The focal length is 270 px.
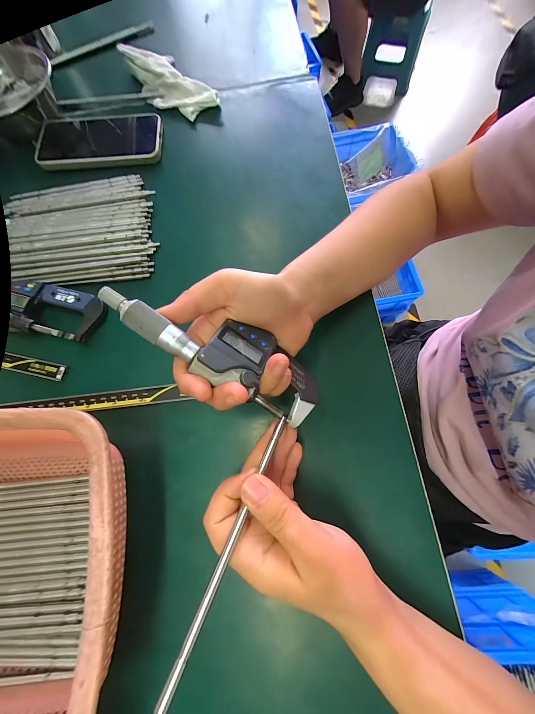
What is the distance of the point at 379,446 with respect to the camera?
0.253m

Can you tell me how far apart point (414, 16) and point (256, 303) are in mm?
1964

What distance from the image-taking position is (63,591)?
0.197m

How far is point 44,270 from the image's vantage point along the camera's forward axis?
278 millimetres

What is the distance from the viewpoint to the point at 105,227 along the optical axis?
29.3 cm

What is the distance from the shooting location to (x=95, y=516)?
16.0 cm

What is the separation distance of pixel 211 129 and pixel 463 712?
1.784 feet

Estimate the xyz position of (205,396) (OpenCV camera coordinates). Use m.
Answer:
(-0.037, 0.024, 0.160)

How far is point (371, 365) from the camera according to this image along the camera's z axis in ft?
0.910

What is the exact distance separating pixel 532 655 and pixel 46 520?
0.850 m

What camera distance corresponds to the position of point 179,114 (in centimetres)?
33.8

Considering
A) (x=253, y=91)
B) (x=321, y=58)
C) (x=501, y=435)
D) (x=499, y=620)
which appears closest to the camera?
(x=501, y=435)

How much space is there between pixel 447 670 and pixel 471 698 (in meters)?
0.015

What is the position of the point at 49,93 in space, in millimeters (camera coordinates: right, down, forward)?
(-269, -325, 327)

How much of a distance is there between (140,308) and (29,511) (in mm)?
202

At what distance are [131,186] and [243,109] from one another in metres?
0.190

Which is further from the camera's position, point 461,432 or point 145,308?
point 461,432

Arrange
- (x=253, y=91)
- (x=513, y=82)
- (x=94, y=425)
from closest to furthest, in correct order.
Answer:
(x=94, y=425) → (x=253, y=91) → (x=513, y=82)

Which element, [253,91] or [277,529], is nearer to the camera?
[277,529]

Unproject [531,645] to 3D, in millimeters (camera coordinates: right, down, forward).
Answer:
(535, 583, 536)

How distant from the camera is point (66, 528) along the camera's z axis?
21.2cm

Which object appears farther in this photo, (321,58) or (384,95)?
(384,95)

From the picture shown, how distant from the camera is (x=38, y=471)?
0.232 m
